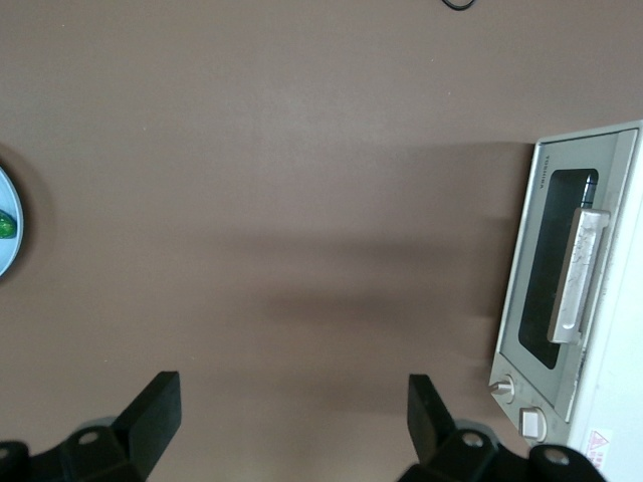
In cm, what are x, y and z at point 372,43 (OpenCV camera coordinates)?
(6.2, -26.5, 51.5)

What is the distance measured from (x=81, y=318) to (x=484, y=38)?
0.699 metres

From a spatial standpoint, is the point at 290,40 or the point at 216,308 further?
the point at 216,308

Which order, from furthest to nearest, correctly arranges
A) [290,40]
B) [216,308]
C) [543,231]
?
[216,308], [290,40], [543,231]

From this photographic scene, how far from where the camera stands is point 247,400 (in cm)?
59.8

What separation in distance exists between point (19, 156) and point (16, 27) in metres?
0.167

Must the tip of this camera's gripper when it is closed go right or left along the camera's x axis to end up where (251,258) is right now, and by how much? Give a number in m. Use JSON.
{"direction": "left", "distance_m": 0.098}

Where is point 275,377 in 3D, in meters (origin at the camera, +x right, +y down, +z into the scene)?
(-0.077, 0.207, 0.592)

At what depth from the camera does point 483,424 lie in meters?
0.605

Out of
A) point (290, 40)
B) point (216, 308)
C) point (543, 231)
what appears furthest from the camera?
point (216, 308)

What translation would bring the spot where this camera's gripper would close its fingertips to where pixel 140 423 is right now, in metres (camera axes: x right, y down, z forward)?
(-0.042, -0.003, -0.048)

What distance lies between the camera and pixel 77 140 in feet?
1.746

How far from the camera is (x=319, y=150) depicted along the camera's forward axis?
53.6 centimetres

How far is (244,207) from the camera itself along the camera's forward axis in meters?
0.549

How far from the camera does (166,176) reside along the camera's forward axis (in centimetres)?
54.1

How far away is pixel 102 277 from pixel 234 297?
19.5 cm

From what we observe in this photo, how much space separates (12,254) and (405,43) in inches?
24.34

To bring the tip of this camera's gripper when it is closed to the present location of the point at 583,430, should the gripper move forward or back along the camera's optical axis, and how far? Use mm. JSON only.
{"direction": "forward", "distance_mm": 227}

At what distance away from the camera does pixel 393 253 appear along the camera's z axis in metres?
0.560

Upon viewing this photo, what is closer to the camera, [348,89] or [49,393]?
[348,89]

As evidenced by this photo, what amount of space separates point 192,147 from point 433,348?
458mm

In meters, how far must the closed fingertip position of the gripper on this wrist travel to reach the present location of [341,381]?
0.468

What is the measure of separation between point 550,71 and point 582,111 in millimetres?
72

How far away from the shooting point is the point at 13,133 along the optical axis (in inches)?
20.87

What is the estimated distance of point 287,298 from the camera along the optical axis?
0.571 m

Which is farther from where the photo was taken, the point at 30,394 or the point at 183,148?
the point at 30,394

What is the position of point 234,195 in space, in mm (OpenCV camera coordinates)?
(-129, -65, 546)
